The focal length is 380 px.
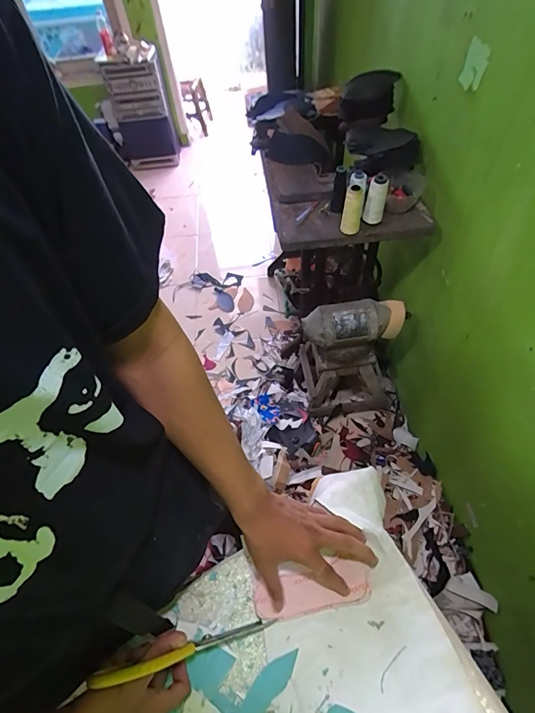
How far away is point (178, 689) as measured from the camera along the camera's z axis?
1.370 feet

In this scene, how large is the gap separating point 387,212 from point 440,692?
95.6 centimetres

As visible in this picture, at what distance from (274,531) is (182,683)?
188 millimetres

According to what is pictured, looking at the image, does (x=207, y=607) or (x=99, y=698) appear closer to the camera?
(x=99, y=698)

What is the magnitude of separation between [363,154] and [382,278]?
498mm

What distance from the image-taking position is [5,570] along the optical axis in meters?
0.22

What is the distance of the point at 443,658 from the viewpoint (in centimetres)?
44.9

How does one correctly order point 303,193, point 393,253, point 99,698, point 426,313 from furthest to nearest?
point 393,253
point 426,313
point 303,193
point 99,698

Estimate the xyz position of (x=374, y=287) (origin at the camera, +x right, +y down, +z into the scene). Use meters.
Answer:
(0.426, -0.275, 1.532)

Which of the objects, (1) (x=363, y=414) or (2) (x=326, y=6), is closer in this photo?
(1) (x=363, y=414)

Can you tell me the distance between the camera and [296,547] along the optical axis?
0.46 m

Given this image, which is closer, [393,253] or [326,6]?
[393,253]

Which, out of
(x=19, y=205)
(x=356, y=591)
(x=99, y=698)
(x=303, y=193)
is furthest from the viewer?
(x=303, y=193)

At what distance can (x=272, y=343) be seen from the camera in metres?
1.71

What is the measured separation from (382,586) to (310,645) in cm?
11.5

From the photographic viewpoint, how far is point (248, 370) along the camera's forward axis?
1645mm

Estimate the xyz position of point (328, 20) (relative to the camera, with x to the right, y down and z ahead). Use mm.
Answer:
(295, -1620, 1850)

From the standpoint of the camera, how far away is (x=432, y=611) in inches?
18.60

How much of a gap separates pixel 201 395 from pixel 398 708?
1.383ft

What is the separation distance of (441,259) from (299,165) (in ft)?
1.57

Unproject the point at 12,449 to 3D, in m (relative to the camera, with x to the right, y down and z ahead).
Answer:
(-0.149, 0.055, 0.224)

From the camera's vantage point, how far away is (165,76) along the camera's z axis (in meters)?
2.34

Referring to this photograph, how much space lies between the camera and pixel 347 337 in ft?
3.62
